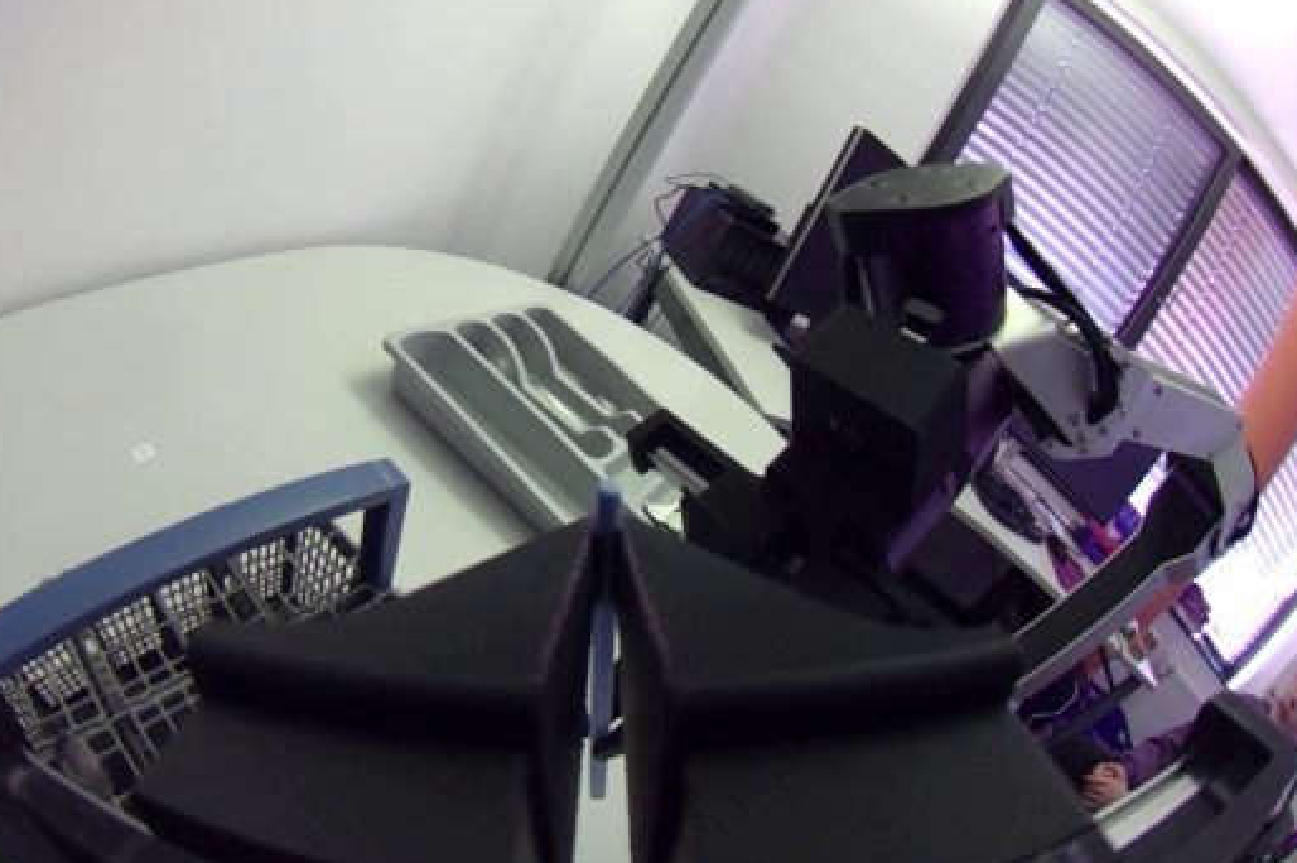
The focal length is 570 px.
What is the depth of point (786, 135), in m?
1.874
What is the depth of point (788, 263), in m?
1.179
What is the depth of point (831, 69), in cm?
172.2
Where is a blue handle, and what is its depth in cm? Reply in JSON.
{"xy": [266, 521], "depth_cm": 16.4}
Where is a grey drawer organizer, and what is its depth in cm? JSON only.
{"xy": [536, 432], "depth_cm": 58.0}
